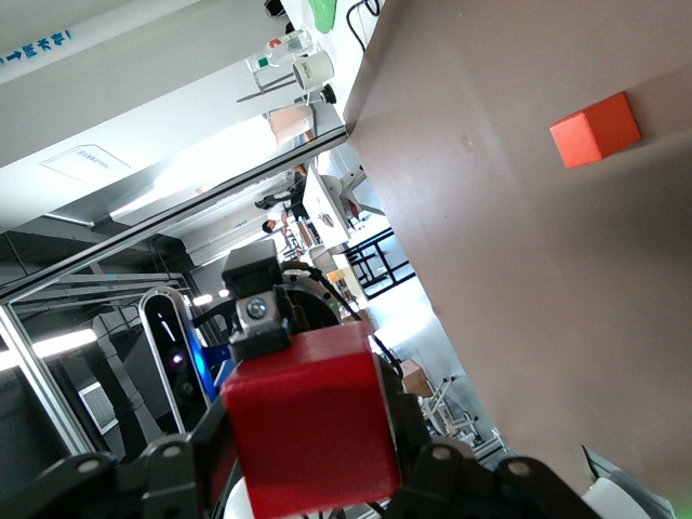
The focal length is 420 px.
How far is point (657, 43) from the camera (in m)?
0.340
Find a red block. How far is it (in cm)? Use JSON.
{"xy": [601, 129], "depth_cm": 38.1}
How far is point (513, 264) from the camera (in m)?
0.730
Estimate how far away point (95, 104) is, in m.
2.335
